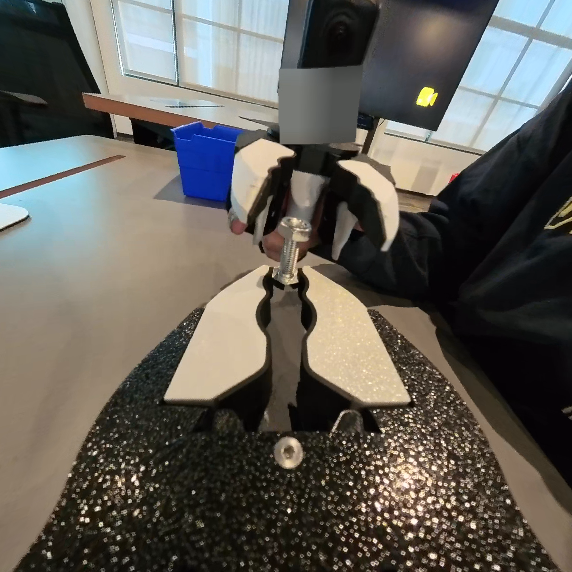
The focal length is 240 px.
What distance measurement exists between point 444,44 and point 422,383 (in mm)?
3246

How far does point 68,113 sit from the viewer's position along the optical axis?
1.099 meters

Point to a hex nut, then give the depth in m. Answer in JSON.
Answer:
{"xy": [294, 231], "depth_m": 0.100}

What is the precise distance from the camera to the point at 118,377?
0.165 metres

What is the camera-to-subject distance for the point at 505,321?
211mm

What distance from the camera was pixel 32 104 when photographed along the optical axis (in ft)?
2.453

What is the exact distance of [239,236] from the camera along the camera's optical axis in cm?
36.2

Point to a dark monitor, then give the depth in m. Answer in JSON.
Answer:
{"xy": [433, 62], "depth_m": 2.168}

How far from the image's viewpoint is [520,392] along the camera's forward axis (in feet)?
0.660

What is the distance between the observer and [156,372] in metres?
0.070

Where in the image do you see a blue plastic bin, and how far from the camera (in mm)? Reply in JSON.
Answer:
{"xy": [204, 167], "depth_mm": 407}

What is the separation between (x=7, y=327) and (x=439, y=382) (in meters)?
0.275

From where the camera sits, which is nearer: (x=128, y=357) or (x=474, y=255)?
(x=128, y=357)

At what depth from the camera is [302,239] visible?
0.340 ft

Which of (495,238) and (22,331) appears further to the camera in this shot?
(495,238)

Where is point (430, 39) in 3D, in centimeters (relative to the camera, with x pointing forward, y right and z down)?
(208.0, 125.6, -213.9)

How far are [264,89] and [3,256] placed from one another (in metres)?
4.133

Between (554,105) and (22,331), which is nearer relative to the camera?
(22,331)

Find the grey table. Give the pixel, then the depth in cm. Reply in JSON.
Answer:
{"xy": [93, 247], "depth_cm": 27.4}

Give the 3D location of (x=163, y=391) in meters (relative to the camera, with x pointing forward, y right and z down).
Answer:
(0.065, -0.033, 0.029)

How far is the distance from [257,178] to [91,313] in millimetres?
193
